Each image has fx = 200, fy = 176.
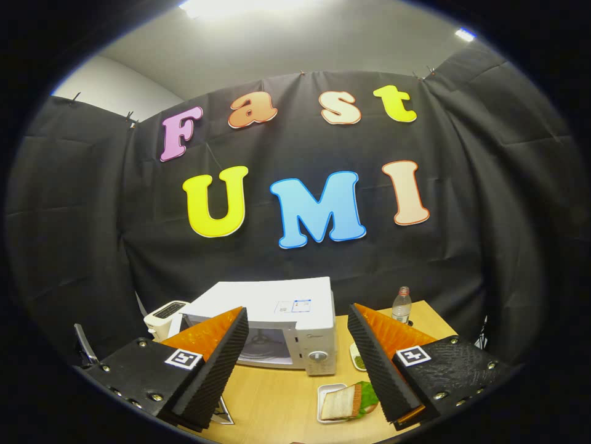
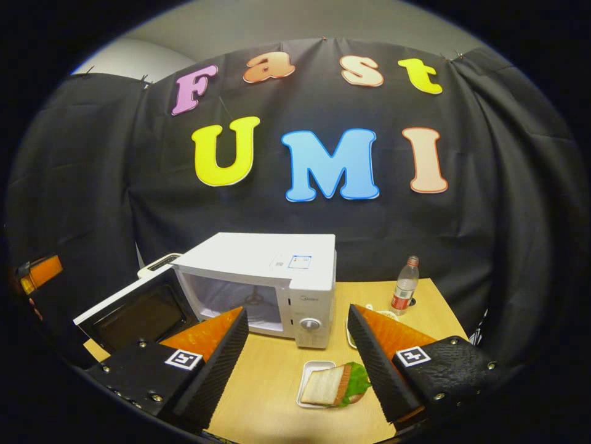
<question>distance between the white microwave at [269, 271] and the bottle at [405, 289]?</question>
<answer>39.0 cm</answer>
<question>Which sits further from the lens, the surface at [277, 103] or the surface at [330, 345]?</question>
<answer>The surface at [277, 103]</answer>
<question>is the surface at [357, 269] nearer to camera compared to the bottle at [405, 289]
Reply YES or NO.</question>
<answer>NO</answer>
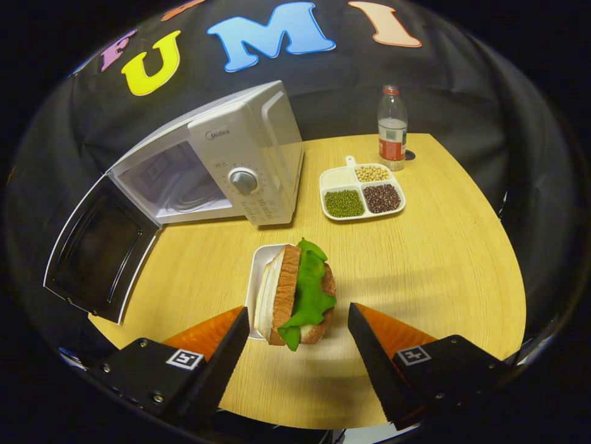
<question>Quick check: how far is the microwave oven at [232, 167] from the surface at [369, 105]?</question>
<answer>50.5 cm</answer>
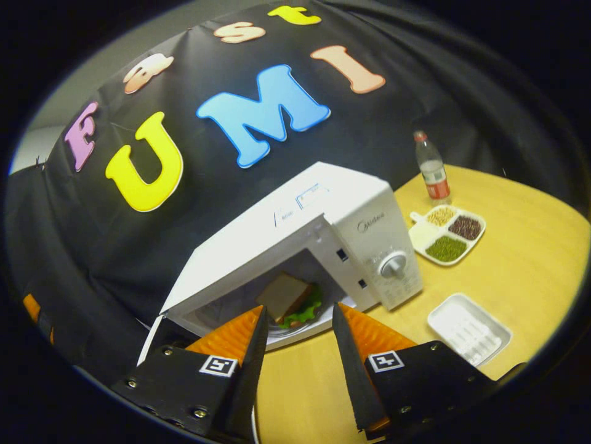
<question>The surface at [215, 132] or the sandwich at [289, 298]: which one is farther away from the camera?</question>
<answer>The surface at [215, 132]</answer>
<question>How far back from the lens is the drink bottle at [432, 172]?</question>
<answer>36.0 cm</answer>
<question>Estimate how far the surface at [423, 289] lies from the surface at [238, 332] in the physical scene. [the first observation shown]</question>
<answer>87.9 cm</answer>
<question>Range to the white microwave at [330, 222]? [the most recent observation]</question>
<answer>20.6 cm</answer>
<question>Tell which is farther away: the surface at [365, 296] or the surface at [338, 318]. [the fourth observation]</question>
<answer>The surface at [365, 296]</answer>
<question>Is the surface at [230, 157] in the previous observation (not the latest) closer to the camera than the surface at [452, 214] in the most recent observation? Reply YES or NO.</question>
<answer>YES</answer>
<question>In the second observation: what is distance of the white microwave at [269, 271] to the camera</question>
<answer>41.2 cm</answer>
